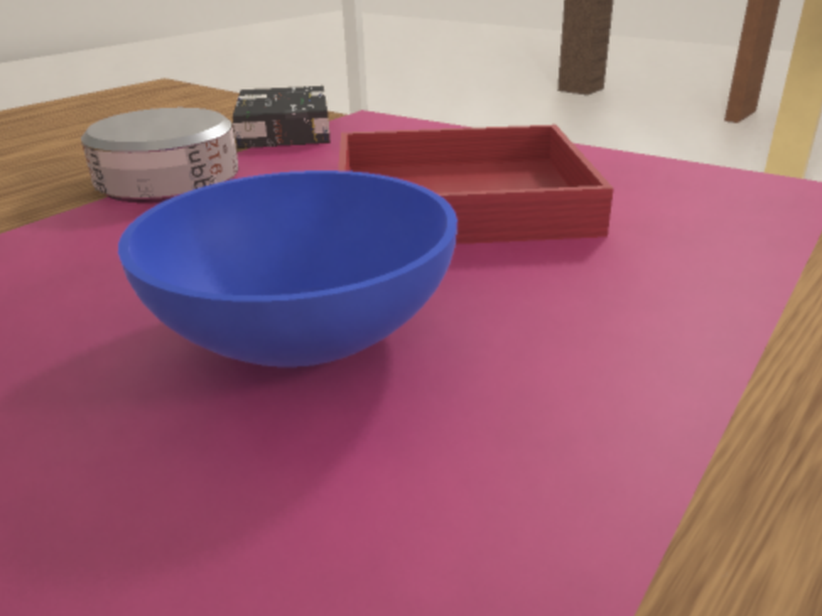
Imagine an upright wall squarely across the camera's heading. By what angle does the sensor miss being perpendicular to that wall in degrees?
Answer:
61
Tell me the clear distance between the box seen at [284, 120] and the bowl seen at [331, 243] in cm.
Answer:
20.1
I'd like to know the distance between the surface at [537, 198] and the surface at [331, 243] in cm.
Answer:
10.2
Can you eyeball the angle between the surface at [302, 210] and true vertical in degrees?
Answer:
24
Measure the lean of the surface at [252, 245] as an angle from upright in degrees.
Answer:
40
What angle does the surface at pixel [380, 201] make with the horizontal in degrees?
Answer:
75
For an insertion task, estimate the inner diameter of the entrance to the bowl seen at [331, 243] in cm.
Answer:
11.1
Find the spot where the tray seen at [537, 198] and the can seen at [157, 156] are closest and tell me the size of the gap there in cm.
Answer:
6.5
